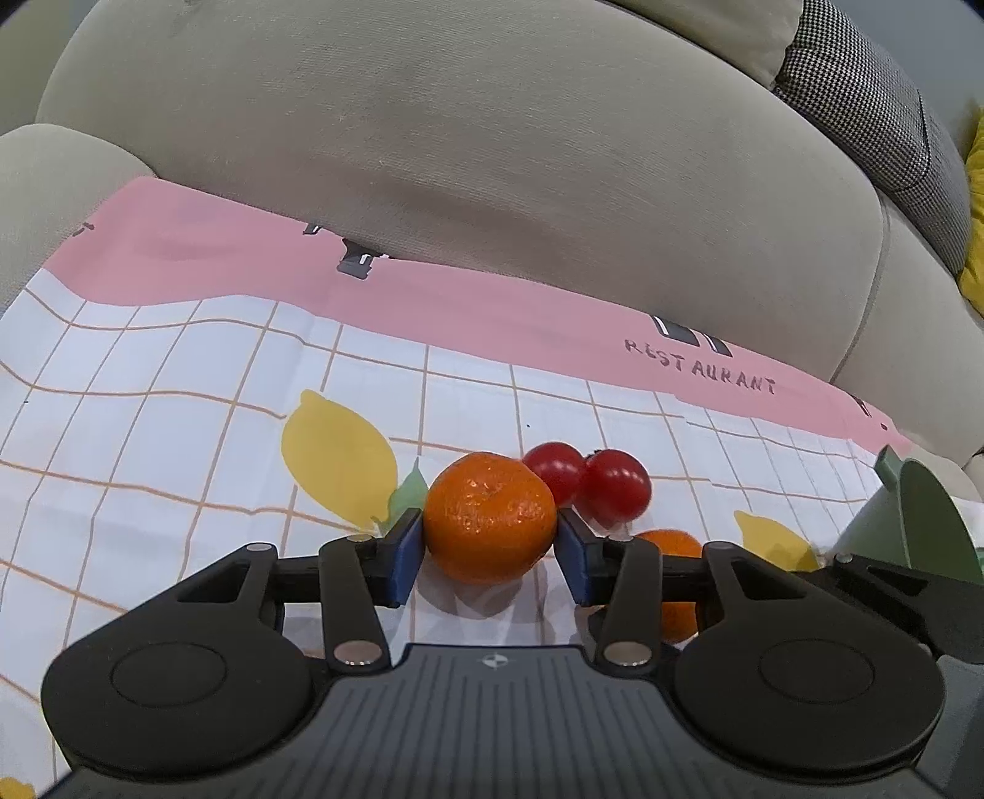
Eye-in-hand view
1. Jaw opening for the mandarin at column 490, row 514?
4.0cm.
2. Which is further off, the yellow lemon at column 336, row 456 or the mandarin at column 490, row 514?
The yellow lemon.
